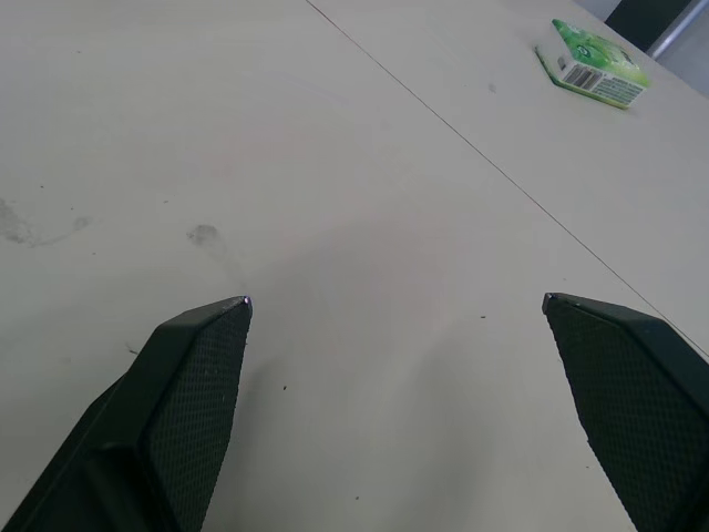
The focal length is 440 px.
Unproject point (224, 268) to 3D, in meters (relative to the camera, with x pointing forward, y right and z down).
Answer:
(0.139, -0.042, 0.001)

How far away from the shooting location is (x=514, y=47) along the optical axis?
37.4 centimetres

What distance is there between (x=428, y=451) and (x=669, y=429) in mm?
75

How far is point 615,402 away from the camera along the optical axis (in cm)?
7.5

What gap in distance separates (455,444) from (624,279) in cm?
15.0

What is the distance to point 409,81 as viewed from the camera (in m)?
0.26

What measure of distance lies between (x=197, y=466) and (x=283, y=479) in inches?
1.66

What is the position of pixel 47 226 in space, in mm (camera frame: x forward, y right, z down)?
(128, -91, -12)

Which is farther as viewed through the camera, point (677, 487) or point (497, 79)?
point (497, 79)

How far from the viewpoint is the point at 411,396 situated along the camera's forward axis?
136mm

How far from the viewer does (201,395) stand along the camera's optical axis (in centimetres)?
7.2

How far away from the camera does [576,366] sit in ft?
0.29

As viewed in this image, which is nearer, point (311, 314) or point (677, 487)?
point (677, 487)

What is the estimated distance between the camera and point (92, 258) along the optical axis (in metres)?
0.13

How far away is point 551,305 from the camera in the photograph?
0.10 m

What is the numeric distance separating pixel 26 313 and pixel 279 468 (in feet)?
0.25

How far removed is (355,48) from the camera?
0.26 m

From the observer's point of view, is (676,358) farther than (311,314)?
No

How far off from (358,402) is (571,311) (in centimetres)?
6.6

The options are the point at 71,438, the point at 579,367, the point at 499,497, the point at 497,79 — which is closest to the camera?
the point at 71,438

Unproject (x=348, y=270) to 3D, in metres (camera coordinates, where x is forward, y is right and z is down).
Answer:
(0.157, -0.002, 0.002)

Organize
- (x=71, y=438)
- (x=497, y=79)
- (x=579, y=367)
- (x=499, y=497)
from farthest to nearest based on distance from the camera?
(x=497, y=79) → (x=499, y=497) → (x=579, y=367) → (x=71, y=438)

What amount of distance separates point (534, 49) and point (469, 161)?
0.746ft
